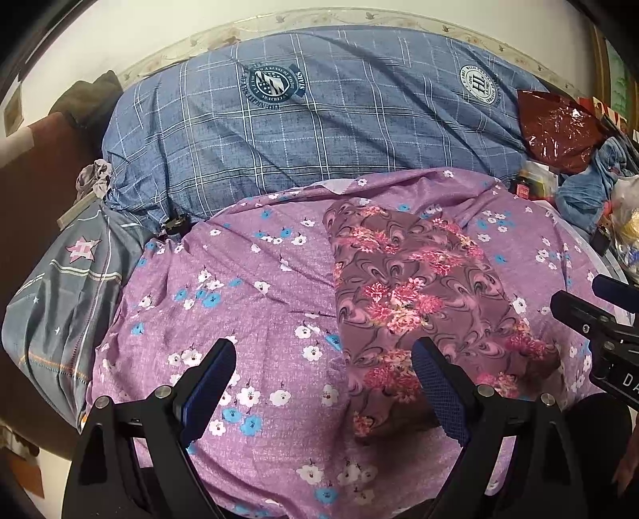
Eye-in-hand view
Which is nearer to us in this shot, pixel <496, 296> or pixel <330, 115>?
For pixel <496, 296> versus pixel <330, 115>, closer to the camera is pixel <496, 296>.
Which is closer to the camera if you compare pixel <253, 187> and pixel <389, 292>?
In the comparison between pixel <253, 187> and pixel <389, 292>, the closer to the camera is pixel <389, 292>.
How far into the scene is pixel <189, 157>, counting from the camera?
The range from the camera to pixel <189, 157> is 45.2 centimetres.
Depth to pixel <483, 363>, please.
The camera's distance to pixel <483, 363> comes out to 18.8 centimetres.
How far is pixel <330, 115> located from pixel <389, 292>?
The distance from pixel <330, 115> to pixel <389, 292> is 40.7 centimetres.
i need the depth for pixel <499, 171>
In camera coordinates, pixel <499, 171> has a depth of 49.4 centimetres.
